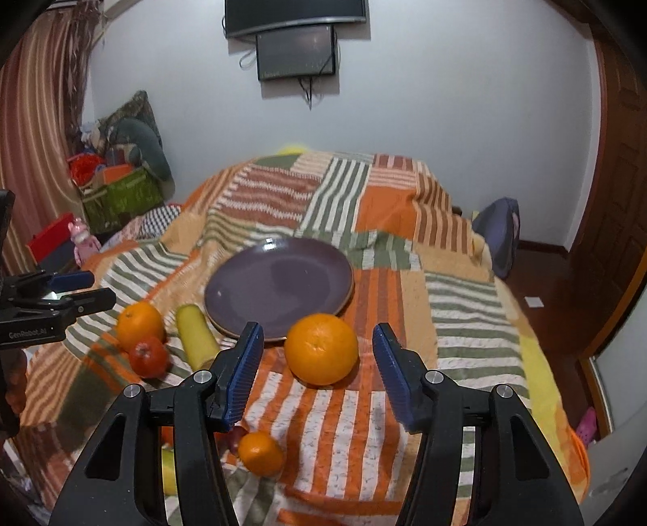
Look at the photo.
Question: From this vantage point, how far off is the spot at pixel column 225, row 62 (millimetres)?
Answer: 954mm.

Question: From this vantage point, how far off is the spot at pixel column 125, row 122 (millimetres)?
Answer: 1025mm.

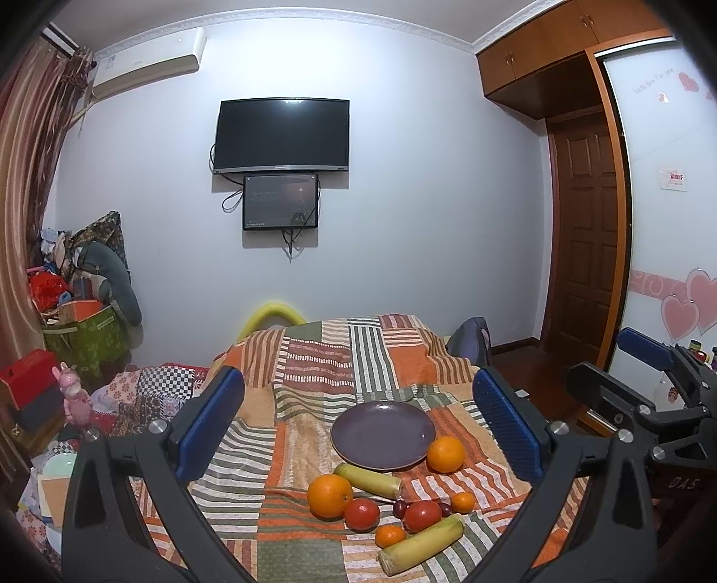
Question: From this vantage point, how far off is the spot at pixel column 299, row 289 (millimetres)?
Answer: 1493mm.

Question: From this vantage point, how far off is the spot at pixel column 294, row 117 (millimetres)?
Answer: 1227mm.

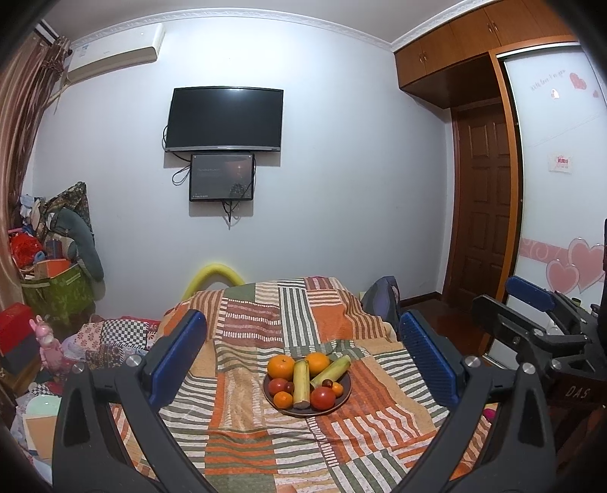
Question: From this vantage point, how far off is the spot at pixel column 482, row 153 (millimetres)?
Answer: 1521mm.

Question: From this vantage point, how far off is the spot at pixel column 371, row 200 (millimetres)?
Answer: 1708mm.

